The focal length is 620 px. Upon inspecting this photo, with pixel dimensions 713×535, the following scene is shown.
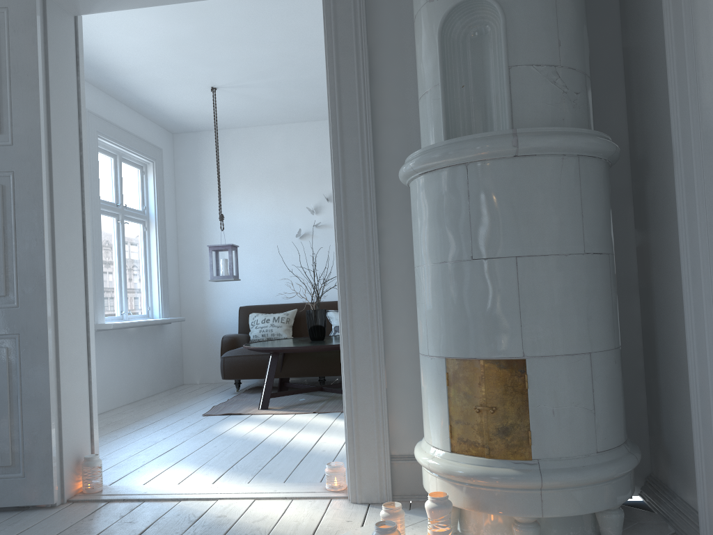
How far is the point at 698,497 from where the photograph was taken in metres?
1.84

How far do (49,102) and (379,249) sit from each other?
166 centimetres

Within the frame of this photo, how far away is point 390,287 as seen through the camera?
2.61m

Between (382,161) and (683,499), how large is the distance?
66.8 inches

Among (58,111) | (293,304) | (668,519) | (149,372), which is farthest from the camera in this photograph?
(293,304)

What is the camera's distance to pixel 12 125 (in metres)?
2.74

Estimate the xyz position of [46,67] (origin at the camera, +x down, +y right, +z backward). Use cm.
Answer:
(-97, -142, -283)

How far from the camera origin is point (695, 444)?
1.85m

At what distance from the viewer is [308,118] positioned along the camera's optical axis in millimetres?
6639

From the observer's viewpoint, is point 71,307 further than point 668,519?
Yes

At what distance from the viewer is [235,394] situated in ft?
19.2

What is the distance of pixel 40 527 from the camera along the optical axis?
2.46 m

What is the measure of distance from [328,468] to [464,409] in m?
0.93

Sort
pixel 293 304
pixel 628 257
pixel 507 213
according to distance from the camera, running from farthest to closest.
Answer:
pixel 293 304 → pixel 628 257 → pixel 507 213

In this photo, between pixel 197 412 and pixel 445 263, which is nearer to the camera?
pixel 445 263

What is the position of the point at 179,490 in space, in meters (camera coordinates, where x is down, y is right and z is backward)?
(0.96, -0.80, -2.81)

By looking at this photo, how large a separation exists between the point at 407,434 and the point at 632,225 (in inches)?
49.3

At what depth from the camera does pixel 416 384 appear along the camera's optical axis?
259cm

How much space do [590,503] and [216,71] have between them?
450 cm

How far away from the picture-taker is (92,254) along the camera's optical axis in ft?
16.6

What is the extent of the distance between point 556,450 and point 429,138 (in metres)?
1.13

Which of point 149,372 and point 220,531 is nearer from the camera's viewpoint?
point 220,531

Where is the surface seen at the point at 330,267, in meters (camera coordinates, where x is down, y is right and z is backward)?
(-0.13, -0.28, -6.68)
